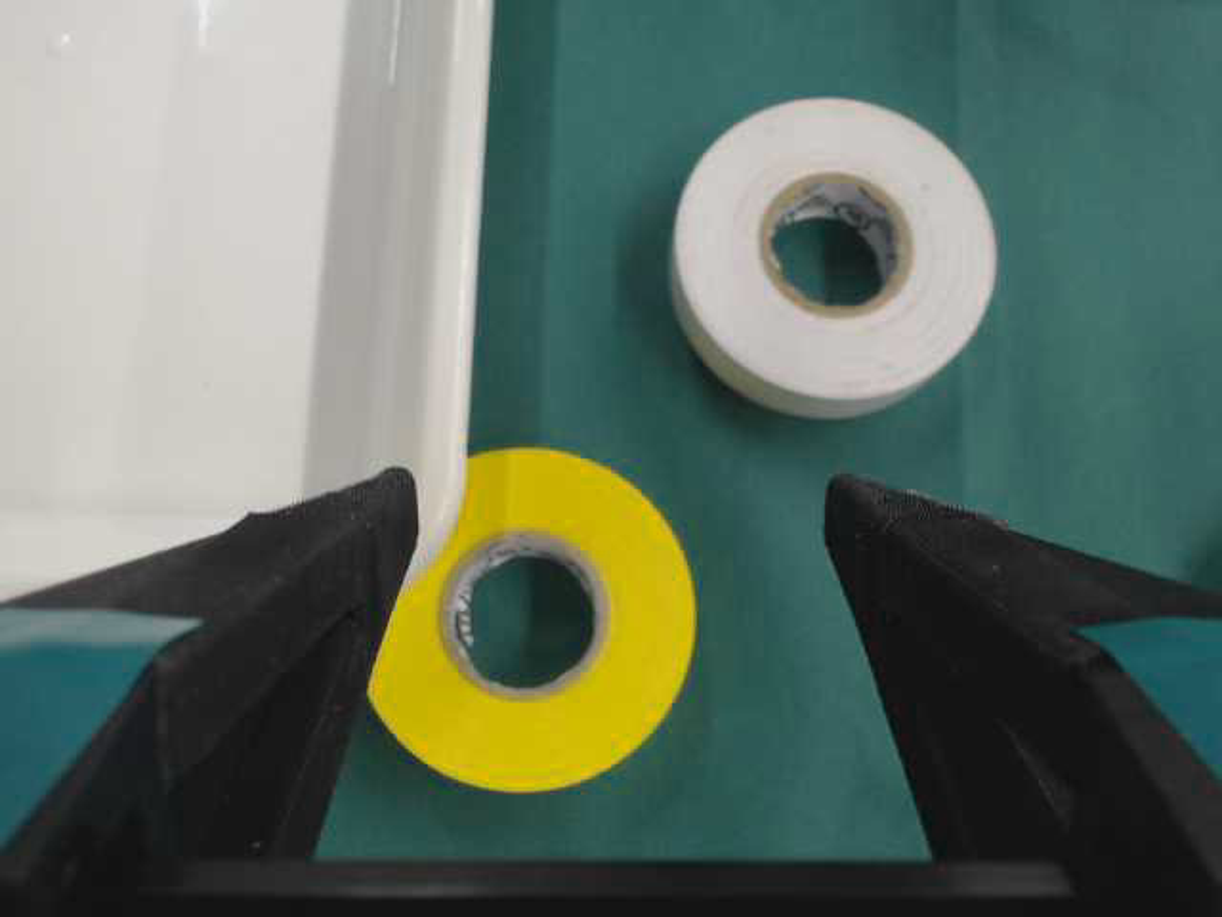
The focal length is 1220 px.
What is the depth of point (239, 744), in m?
0.13
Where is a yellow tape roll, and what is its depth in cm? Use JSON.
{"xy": [537, 501], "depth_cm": 26.8}
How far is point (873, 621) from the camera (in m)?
0.15
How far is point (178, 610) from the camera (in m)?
0.11
